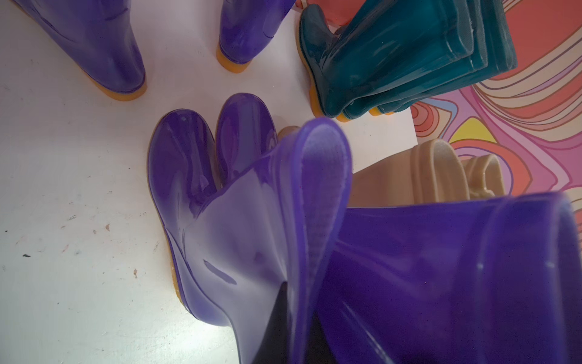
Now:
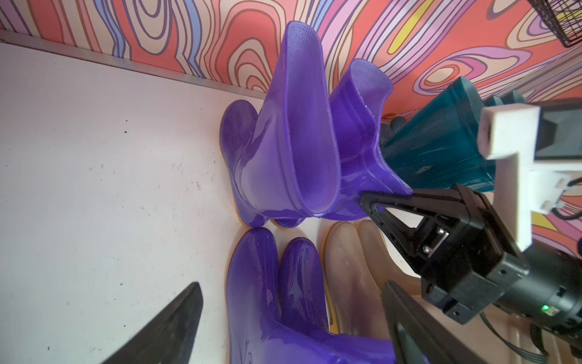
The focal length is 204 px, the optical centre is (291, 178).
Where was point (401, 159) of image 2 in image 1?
[357, 46]
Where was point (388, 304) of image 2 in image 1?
on the gripper
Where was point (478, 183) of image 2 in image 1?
[433, 60]
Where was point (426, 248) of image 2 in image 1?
moved
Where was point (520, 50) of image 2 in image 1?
out of view
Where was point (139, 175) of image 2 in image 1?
out of view
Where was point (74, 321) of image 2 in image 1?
out of view
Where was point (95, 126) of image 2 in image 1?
out of view
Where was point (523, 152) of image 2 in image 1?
moved
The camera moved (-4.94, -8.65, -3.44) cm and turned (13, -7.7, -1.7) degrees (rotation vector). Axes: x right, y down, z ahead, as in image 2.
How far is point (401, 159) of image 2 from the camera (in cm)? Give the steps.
Match in image 1: (357, 46)
Lens distortion: small, but non-square pixels can throw off triangulation
Estimated depth ≈ 39.1 cm
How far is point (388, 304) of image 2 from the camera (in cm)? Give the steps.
Match in image 1: it moves with the camera, so can't triangulate
Estimated depth ≈ 9.1 cm
